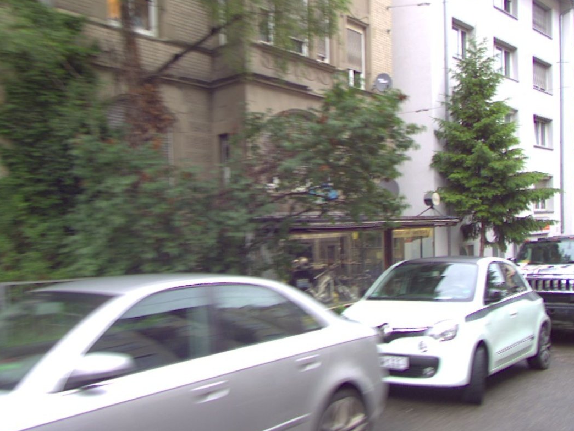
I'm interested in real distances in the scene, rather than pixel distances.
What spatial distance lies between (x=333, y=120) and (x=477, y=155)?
14285 millimetres

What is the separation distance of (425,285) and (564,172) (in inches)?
1085

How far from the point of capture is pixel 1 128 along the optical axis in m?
9.01

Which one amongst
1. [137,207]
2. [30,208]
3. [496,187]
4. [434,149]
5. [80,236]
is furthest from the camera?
[434,149]

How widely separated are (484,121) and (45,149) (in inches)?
636

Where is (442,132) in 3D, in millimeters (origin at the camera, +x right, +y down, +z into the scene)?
(5853, -3036, 22140)

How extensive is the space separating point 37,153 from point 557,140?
2895 cm

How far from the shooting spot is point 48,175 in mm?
9404

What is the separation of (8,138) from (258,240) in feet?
15.6

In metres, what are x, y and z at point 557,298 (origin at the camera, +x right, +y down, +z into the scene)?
(4.63, 1.40, 10.16)

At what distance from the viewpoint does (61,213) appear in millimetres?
9685

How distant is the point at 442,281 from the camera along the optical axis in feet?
28.7

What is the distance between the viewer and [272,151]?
8.68 meters

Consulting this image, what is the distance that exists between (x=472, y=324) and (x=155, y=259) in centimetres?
436

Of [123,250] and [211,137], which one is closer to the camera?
[123,250]

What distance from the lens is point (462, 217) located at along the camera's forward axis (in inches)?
867

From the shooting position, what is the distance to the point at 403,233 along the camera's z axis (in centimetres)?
1748

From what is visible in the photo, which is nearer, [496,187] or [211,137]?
[211,137]

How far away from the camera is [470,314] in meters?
6.06

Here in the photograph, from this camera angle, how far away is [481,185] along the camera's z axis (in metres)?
20.7

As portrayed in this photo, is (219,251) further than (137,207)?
Yes

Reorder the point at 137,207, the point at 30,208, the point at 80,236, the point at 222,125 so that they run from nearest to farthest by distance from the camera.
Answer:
the point at 137,207
the point at 80,236
the point at 30,208
the point at 222,125

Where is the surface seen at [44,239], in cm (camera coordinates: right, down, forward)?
(-433, 40, 927)
